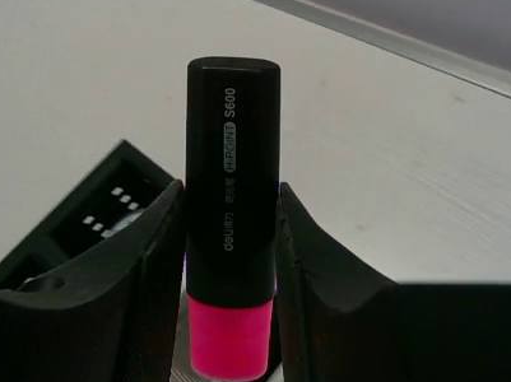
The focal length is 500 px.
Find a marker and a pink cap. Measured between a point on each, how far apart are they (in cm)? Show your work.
Marker: pixel (232, 116), depth ≈ 13.0 cm
Pink cap: pixel (230, 336), depth ≈ 14.0 cm
Difference in the image plane ≈ 6.1 cm
Depth difference = 14.0 - 13.0 = 1.0 cm
Straight-line distance = √(difference in the image plane² + depth difference²) = √(6.1² + 1.0²) = 6.2 cm
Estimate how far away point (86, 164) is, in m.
0.553
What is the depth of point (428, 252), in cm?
39.6
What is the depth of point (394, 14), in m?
0.535
